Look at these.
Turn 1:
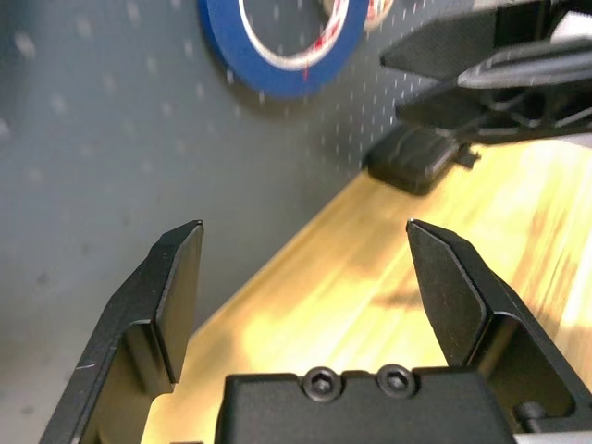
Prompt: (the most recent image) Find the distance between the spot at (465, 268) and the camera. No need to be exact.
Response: Its depth is about 9 centimeters.

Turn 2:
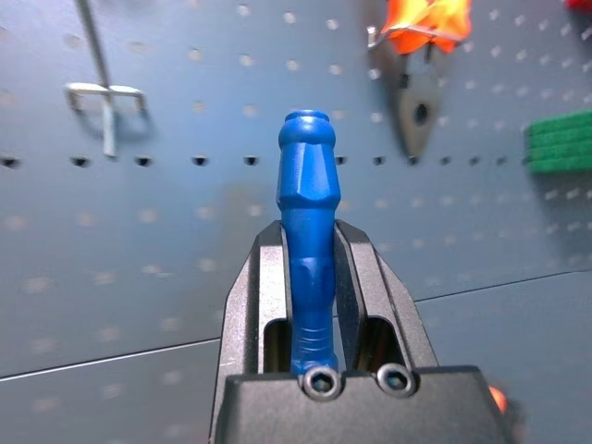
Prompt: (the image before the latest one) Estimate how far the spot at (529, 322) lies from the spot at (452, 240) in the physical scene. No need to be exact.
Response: I'd say 3 centimeters.

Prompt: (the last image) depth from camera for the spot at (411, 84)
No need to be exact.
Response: I'd estimate 21 centimeters.

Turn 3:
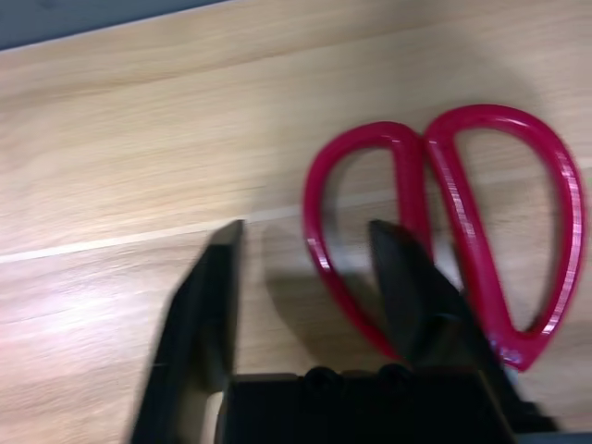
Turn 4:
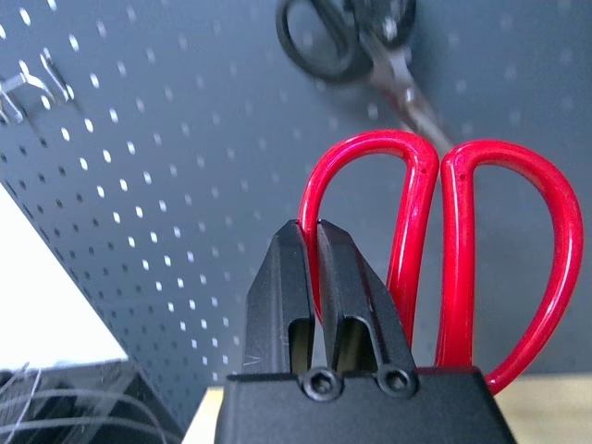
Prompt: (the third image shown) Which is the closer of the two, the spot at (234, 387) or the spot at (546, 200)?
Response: The spot at (234, 387) is nearer the lens.

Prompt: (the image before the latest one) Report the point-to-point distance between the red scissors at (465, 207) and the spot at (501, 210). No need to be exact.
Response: Best guess: 2 centimeters.

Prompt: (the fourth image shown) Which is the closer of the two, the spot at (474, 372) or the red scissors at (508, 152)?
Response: The spot at (474, 372), it seems.

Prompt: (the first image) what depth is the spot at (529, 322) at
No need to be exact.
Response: Its depth is about 8 centimeters.

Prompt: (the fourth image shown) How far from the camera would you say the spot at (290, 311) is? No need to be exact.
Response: The spot at (290, 311) sits about 8 centimeters away.

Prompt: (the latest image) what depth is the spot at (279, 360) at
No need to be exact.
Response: I'd say 7 centimeters.

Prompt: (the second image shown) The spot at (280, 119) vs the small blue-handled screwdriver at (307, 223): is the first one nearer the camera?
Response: No.

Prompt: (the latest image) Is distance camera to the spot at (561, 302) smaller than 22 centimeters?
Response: Yes.

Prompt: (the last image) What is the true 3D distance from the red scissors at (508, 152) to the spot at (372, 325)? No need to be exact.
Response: Roughly 6 centimeters.

